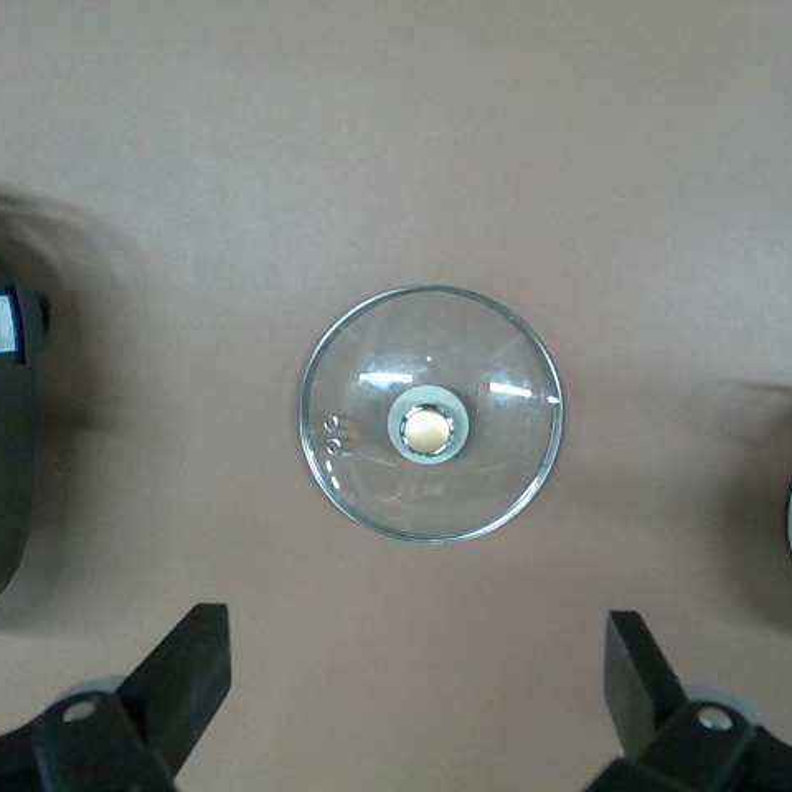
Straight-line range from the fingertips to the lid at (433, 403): thirty-eight centimetres.
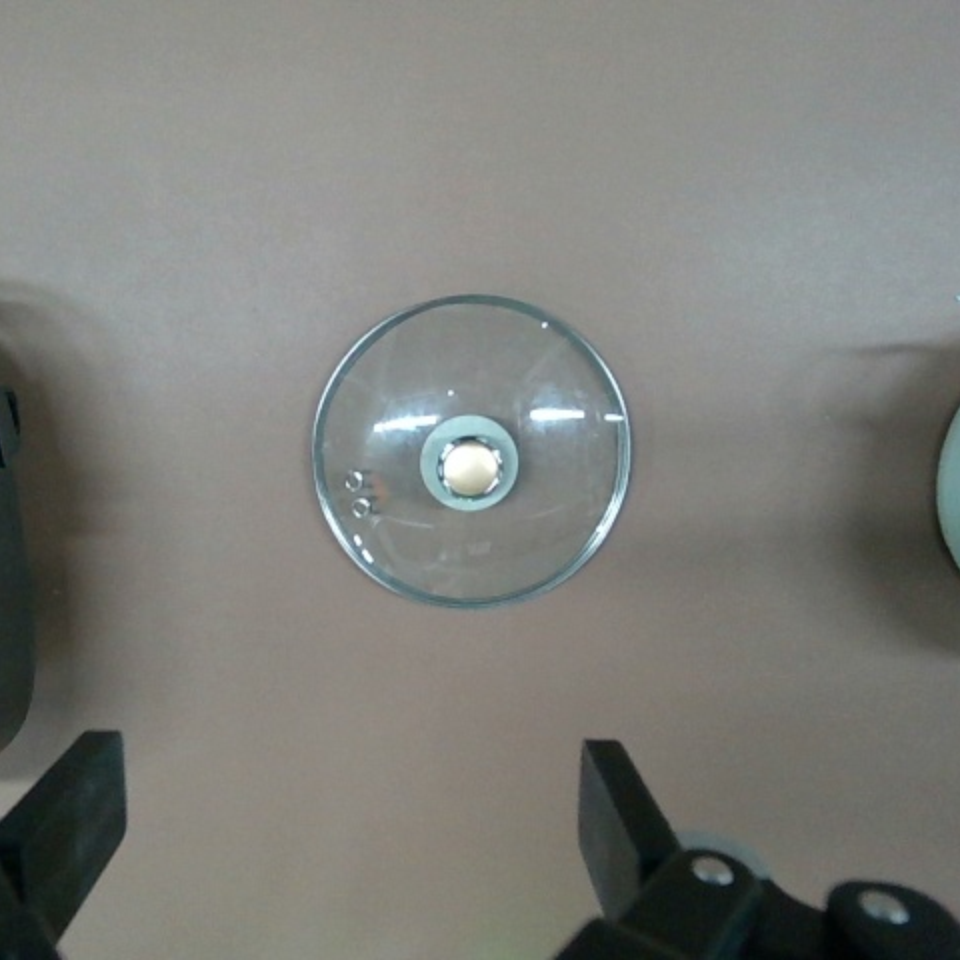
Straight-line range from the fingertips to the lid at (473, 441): thirty-nine centimetres.
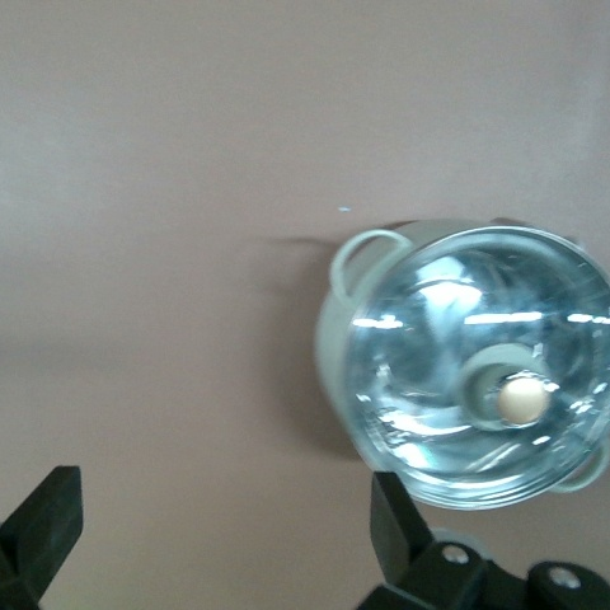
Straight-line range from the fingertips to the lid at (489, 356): twenty-seven centimetres.
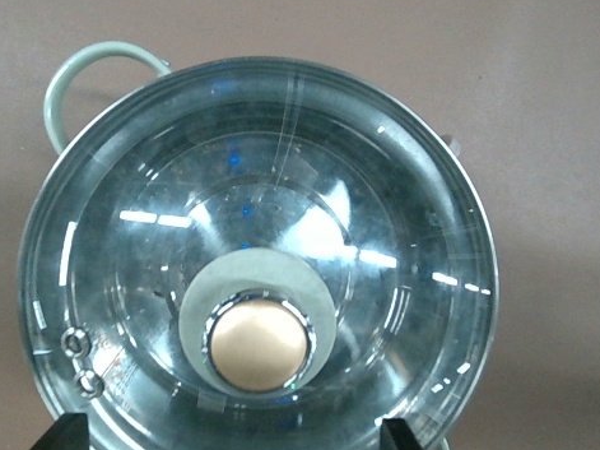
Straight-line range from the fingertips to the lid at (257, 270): seven centimetres.
